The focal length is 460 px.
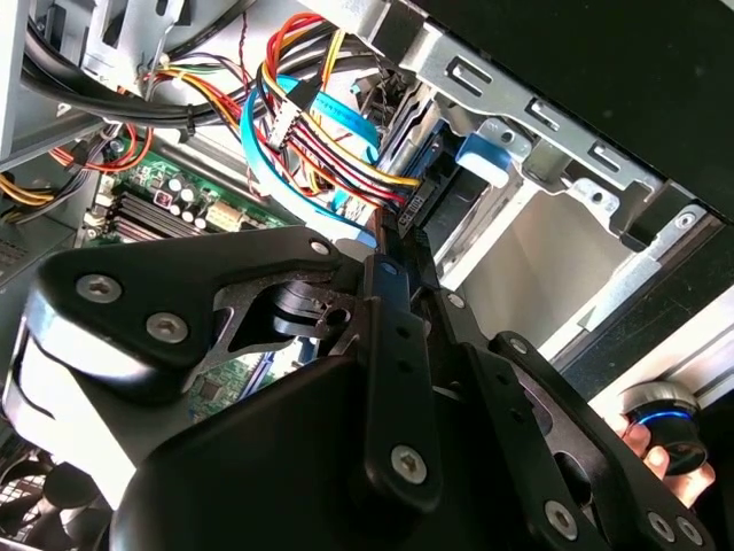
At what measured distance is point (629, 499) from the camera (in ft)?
0.272

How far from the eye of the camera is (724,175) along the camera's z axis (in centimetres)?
12.1

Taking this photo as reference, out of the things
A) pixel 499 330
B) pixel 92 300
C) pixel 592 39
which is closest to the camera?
pixel 92 300

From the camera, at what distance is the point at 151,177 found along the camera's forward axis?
1.001ft

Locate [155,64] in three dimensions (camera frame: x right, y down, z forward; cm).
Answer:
(-10.5, -10.4, 22.5)

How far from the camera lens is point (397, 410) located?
0.237 ft

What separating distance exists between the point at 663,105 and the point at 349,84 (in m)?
0.197

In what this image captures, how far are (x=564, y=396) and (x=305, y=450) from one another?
0.070 meters

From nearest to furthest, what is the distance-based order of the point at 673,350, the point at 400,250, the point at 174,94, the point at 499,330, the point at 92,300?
the point at 92,300 < the point at 400,250 < the point at 499,330 < the point at 174,94 < the point at 673,350

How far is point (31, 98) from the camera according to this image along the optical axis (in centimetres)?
20.3

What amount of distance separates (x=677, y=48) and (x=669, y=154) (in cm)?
2.6

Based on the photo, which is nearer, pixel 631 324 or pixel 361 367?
pixel 361 367

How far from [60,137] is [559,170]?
0.240m

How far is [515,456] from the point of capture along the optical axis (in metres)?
0.074

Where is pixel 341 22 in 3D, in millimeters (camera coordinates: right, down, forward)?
(-6, -63, 114)

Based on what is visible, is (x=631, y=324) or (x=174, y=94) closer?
(x=631, y=324)

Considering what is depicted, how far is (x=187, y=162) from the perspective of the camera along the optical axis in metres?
0.306

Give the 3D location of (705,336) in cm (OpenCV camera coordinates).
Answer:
(27.4, 5.1, 36.2)

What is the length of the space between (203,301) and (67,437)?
0.029 m

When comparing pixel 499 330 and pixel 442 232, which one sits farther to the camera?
pixel 499 330

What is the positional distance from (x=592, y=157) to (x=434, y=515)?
106 mm

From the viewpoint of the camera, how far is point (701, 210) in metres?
0.134

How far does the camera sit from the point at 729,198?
12.4 centimetres
